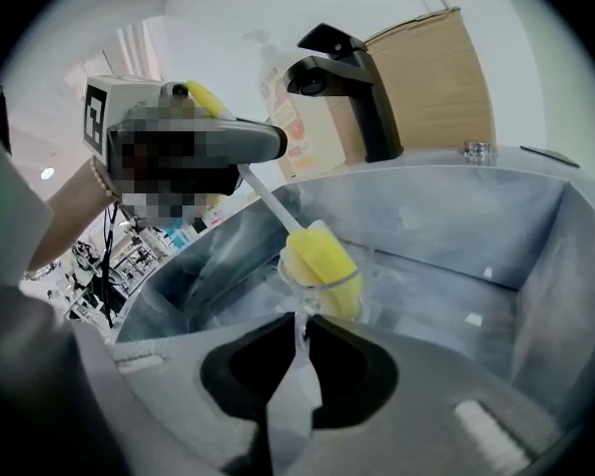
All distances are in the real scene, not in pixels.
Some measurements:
Question: How much is the distance from the spot at pixel (358, 121) to the spot at pixel (347, 102)?
Answer: Just about 11.2 centimeters.

Question: How far back from the lens is the spot at pixel (314, 217)?
Answer: The depth is 31.8 centimeters.

Question: need distance the spot at pixel (314, 217) to the spot at pixel (378, 169)
Answer: Estimated: 17.7 centimeters.

Question: Looking at this photo, what's the depth of the spot at pixel (347, 102)?
Answer: I'd estimate 22.4 centimeters.

